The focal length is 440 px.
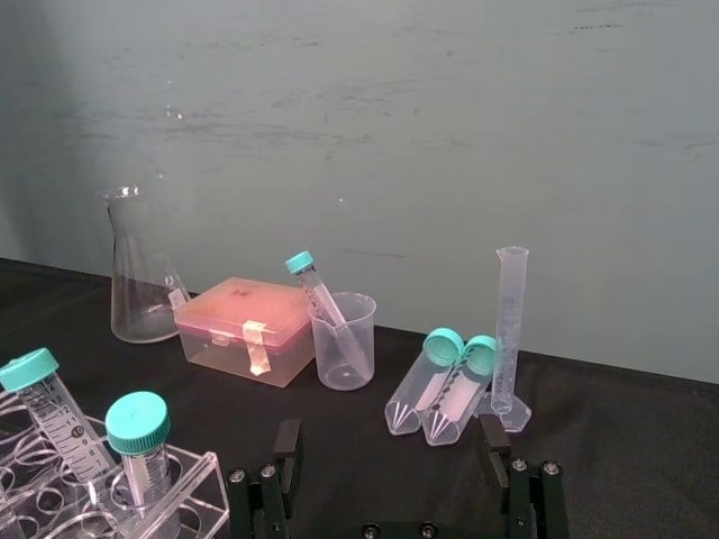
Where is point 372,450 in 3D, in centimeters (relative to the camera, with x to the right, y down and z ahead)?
(0.8, 13.0, 32.3)

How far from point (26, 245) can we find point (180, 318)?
44.81 inches

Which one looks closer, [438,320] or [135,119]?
[438,320]

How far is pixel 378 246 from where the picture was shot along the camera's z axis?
2.495 feet

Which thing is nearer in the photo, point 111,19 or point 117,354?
point 117,354

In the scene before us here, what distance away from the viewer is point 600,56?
529 millimetres

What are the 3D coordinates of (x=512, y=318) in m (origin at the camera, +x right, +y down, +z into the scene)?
(0.108, 0.032, 0.313)

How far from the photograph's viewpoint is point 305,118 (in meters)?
0.721

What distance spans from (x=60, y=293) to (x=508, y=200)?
63.2cm

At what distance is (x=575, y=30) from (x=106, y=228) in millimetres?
1034

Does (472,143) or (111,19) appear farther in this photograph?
(111,19)

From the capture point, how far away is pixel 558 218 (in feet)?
2.037

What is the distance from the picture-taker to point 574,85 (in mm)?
551

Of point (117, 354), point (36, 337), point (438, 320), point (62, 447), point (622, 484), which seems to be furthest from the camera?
point (438, 320)

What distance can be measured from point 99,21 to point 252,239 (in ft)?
1.606

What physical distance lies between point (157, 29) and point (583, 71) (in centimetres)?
69.6

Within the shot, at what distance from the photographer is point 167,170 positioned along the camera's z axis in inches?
35.20

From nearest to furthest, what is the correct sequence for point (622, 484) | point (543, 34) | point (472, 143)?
point (622, 484)
point (543, 34)
point (472, 143)

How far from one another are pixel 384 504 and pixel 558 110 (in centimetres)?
52.0

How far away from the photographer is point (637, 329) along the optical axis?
0.638 meters

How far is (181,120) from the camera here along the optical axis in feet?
2.722

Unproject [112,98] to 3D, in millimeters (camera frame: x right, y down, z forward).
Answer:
(-497, -352, 878)

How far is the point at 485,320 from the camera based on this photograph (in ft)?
2.407
